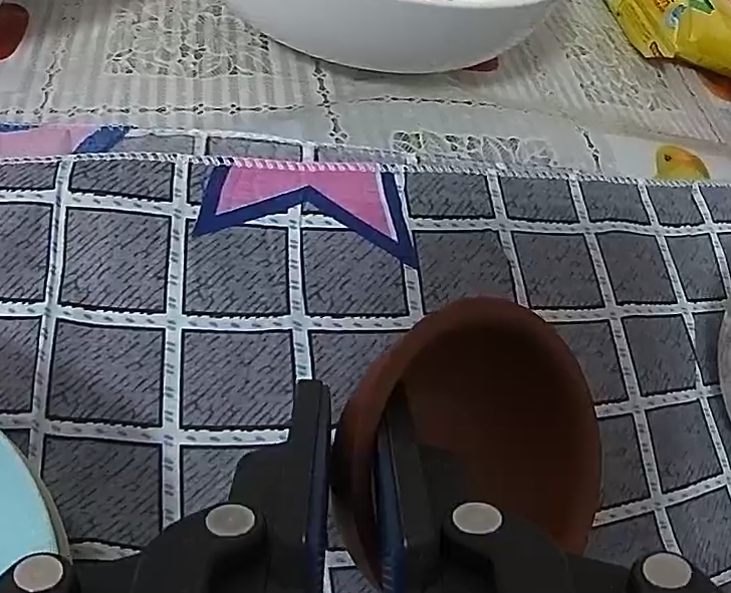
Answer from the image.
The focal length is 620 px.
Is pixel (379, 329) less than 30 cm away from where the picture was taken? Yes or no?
Yes.
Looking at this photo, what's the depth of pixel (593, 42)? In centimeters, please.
33.9 cm.
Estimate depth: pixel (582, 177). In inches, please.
10.4 in.
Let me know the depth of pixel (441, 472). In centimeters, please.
9.1 cm.
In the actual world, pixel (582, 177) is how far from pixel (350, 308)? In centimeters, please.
12.8 cm.
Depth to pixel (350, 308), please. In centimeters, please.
21.5 cm.
